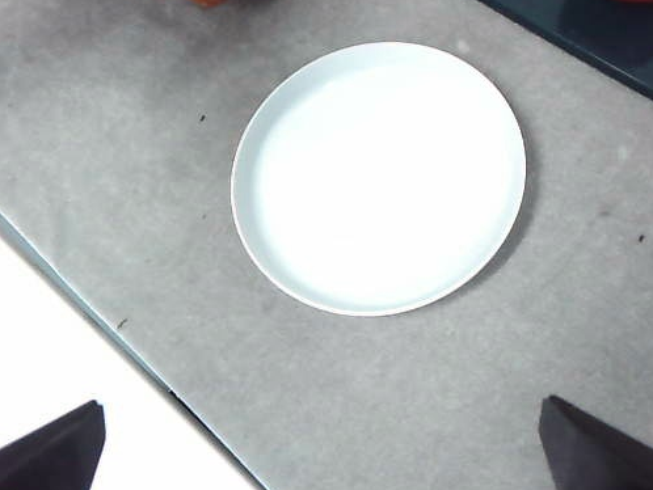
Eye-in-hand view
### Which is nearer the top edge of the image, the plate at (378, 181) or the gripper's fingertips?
The plate at (378, 181)

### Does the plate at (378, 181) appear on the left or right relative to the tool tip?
Right

